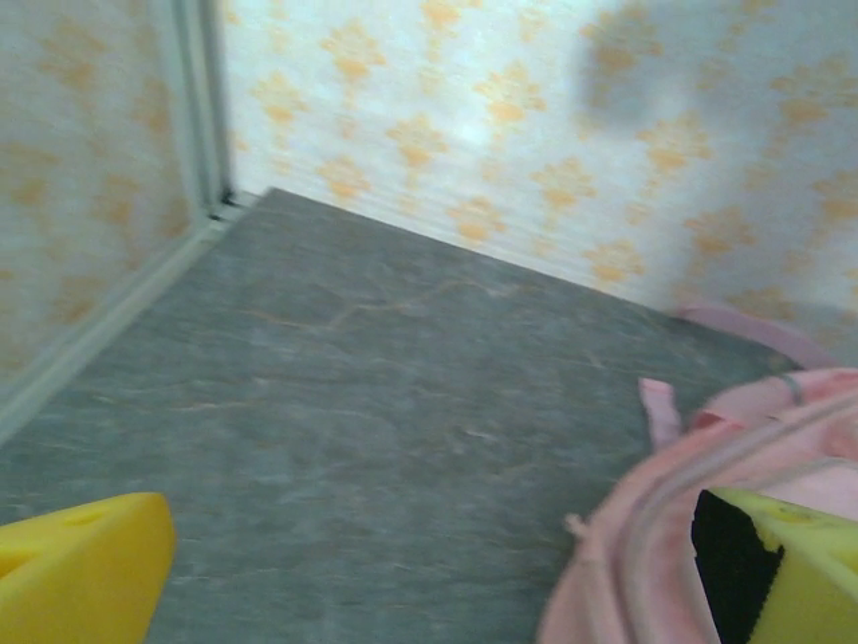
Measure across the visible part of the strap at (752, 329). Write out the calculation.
Real size ≈ 15.0 cm
Edge pixels: (692, 305), (836, 363)
Size in the image = √((836 - 692)² + (363 - 305)²) = 155 px
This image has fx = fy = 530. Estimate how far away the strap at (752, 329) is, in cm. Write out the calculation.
Distance from the camera = focal length · real size / size in the image = 530 · 15.0 / 155 = 51.3 cm
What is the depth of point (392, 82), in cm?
46.6
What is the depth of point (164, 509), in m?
0.096
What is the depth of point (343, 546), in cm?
32.2
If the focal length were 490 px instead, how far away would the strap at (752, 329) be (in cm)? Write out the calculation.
Distance from the camera = focal length · real size / size in the image = 490 · 15.0 / 155 = 47.4 cm
